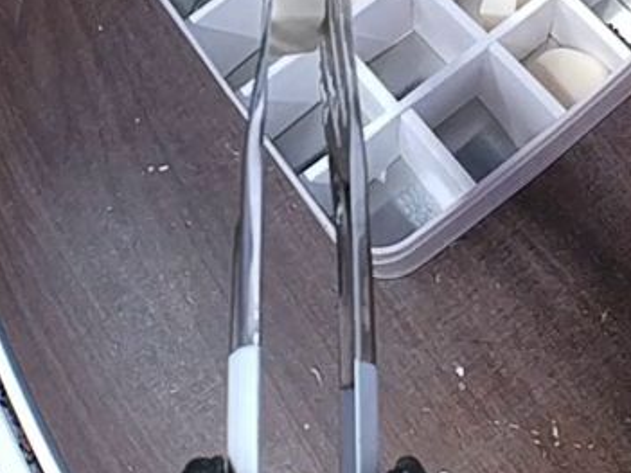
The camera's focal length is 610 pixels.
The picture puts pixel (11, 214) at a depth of 311 mm.
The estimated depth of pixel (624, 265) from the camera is 243 mm.
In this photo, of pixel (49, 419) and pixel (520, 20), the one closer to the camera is pixel (520, 20).
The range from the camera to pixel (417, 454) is 247 mm.
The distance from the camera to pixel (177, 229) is 289 mm.
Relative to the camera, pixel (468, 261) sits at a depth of 258 mm.
